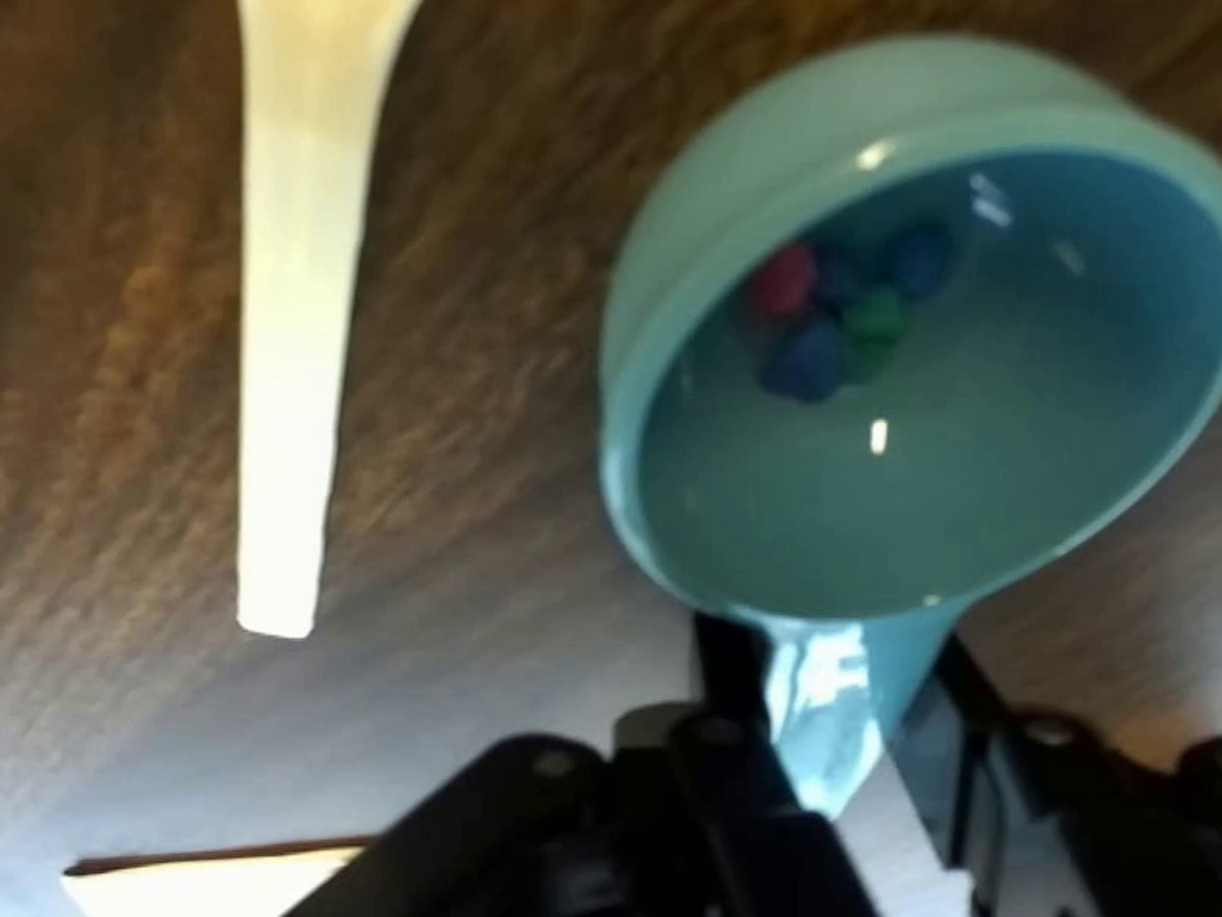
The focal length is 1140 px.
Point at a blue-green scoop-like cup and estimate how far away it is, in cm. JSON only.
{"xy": [829, 516], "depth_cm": 12.8}
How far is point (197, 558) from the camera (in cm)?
16.5
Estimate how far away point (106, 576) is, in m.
0.17
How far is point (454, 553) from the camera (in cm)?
16.5
